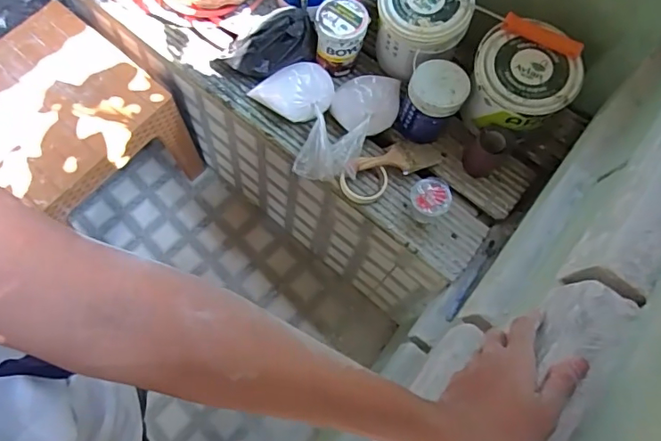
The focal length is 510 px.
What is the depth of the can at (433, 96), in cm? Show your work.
Opposite edges: (454, 62), (409, 141)
Real size: about 18.4 cm
Apparent size = sqrt((454 - 409)^2 + (141 - 62)^2) = 91 px
Depth = focal length * real size / apparent size = 510 * 18.4 / 91 = 103.1 cm
